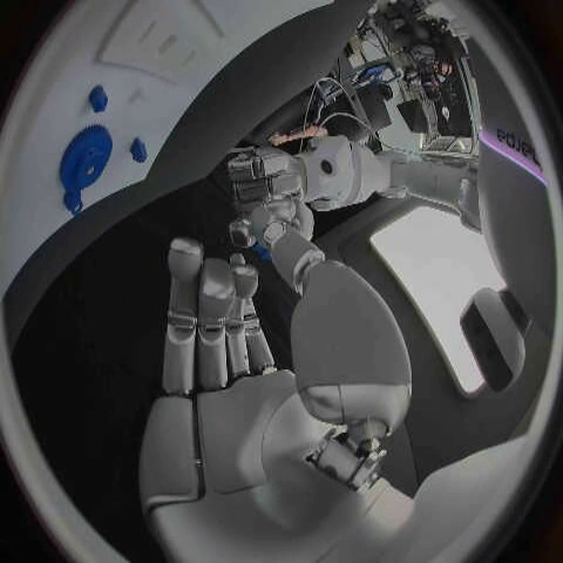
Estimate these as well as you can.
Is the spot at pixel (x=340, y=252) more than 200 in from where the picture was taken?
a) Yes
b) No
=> b
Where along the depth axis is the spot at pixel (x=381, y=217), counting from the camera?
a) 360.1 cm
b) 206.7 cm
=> b
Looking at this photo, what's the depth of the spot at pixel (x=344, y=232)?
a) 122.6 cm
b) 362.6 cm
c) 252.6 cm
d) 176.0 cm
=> c
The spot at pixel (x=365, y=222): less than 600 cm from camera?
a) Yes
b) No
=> a
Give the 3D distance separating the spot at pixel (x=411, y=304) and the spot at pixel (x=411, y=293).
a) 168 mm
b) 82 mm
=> b
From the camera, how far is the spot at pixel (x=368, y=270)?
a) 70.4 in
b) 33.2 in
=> a
